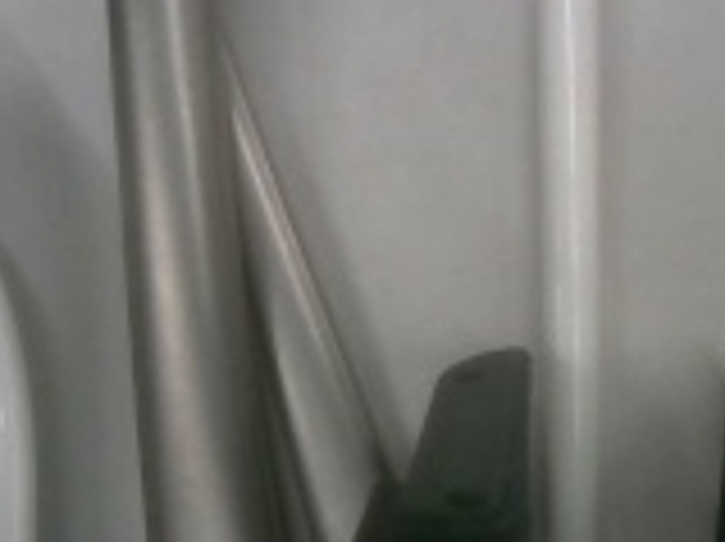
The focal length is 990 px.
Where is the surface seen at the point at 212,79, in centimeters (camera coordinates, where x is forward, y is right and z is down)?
(11.2, -1.5, -2.0)

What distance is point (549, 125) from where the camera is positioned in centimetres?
11.3

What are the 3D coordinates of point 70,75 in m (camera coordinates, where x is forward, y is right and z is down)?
(0.126, -0.033, -0.023)

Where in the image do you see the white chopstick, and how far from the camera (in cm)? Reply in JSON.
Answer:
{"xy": [567, 157], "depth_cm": 11.2}

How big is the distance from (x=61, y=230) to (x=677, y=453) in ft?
0.25

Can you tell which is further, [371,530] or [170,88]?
[170,88]

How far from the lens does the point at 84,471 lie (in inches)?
4.72

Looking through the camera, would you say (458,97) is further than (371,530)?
Yes

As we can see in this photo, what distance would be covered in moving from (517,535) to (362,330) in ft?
0.16

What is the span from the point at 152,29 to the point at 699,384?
6.9 cm

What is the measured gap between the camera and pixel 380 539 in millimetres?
76

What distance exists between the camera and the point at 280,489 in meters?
0.11

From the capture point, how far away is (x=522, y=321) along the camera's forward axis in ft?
0.36

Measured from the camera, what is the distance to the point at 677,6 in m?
0.11

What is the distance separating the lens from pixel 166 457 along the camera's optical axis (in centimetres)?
11.0

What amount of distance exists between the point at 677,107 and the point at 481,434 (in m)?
0.05

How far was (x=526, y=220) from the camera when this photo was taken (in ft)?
0.37
